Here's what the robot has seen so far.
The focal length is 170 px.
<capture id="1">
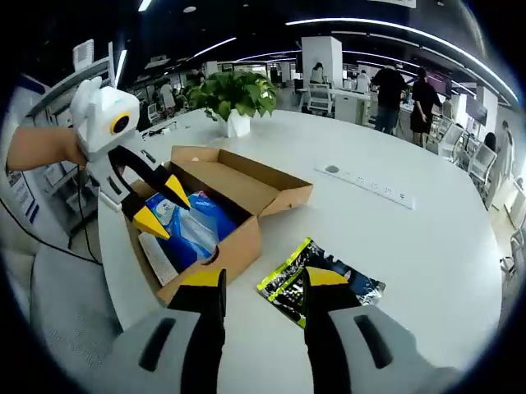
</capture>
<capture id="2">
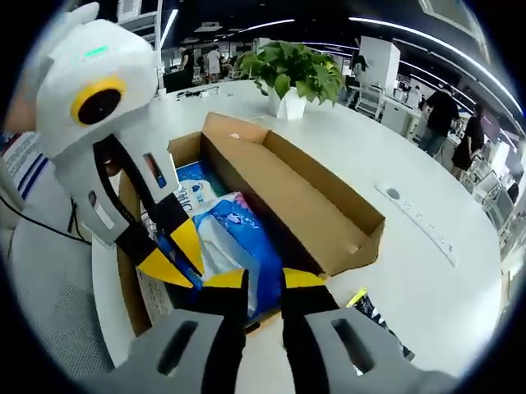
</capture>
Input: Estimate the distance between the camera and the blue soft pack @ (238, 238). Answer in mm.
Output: 144 mm
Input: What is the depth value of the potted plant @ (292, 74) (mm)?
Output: 435 mm
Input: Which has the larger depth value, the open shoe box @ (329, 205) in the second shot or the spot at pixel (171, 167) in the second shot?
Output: The open shoe box @ (329, 205) in the second shot
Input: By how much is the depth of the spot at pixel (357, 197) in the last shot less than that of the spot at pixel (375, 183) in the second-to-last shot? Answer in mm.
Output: 154 mm
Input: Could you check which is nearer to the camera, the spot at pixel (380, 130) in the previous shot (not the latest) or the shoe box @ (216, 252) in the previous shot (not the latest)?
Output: The shoe box @ (216, 252) in the previous shot (not the latest)
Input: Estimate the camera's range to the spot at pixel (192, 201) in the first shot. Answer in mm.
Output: 256 mm
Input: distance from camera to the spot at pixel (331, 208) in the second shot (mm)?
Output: 250 mm
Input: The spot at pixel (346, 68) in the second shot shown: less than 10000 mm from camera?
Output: Yes
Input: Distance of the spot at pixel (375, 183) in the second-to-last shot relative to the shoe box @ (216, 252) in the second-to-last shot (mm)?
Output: 418 mm
